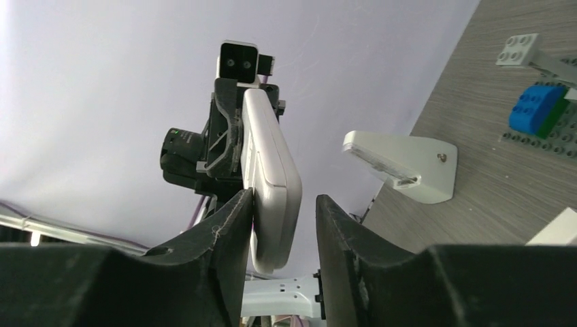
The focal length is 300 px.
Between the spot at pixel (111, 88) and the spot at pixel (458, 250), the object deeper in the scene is the spot at pixel (111, 88).
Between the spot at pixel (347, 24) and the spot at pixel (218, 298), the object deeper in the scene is the spot at pixel (347, 24).
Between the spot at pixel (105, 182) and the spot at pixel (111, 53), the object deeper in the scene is the spot at pixel (105, 182).
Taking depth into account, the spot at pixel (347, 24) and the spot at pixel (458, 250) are 73.5 centimeters apart.
